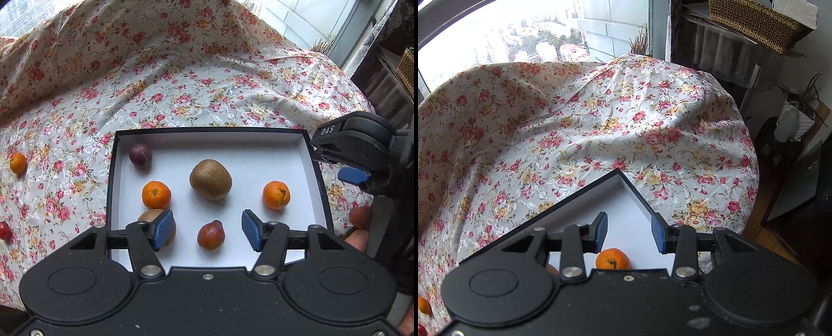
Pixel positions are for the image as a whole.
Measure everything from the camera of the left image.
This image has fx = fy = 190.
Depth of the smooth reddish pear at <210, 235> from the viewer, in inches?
9.2 inches.
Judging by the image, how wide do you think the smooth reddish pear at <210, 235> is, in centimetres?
3.8 centimetres.
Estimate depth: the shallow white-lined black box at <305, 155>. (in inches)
12.3 inches.
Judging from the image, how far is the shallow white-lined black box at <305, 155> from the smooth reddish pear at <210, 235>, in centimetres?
21.6 centimetres.
